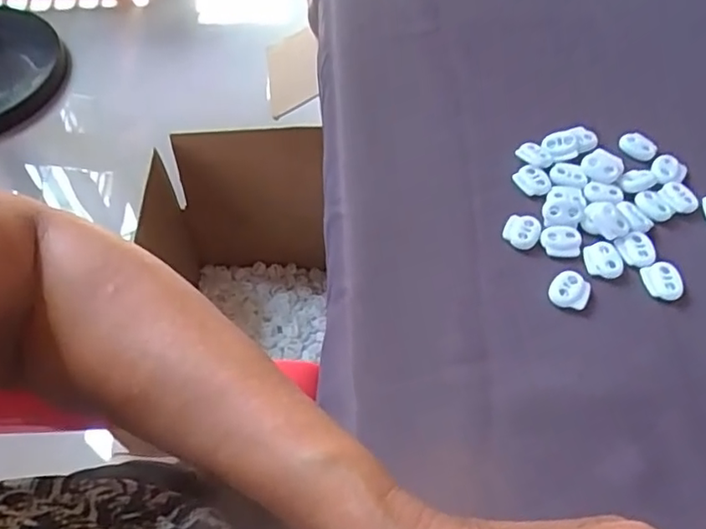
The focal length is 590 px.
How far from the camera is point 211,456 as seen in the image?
230 millimetres

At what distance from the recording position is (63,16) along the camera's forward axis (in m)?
1.400

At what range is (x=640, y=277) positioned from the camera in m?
0.318

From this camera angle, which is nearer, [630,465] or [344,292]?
[630,465]

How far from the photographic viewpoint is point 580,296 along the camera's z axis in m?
0.308

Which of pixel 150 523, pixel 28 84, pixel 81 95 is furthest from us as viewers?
pixel 81 95

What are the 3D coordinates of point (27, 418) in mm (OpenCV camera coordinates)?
(-170, 80, 307)

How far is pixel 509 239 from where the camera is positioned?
0.334m

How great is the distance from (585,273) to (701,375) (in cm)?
7.3

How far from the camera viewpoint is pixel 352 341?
11.94 inches

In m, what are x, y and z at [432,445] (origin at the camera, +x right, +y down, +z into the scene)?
(0.037, 0.083, 0.271)

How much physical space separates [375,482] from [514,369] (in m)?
0.110

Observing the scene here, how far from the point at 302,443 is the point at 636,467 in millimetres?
153

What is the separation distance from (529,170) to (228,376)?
0.225 metres

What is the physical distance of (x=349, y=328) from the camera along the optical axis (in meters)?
0.306

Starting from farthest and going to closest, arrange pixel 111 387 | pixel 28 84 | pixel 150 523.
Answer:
pixel 28 84 > pixel 150 523 > pixel 111 387

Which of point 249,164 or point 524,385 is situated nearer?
point 524,385

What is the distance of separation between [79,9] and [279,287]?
0.942 metres

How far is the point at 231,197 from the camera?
84.3cm

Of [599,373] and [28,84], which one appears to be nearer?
[599,373]

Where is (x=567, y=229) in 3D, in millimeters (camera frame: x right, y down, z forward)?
(121, -20, 333)

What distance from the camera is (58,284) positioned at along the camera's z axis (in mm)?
259

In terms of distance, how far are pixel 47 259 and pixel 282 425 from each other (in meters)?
0.135
